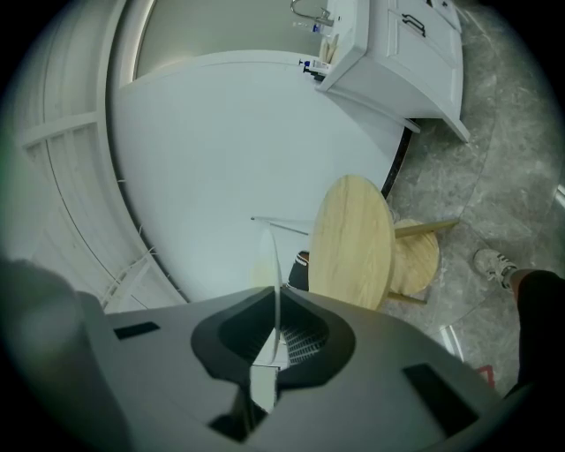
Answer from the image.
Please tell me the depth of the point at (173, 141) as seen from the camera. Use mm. Approx. 771 millimeters.
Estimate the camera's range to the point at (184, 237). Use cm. Approx. 132.9 centimeters.
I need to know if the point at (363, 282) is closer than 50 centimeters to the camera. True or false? True.
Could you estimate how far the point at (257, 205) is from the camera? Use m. Approx. 1.075 meters.
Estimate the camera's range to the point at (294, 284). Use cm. Approx. 160.9 centimeters.
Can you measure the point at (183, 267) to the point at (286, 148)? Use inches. Approx. 83.3 inches.
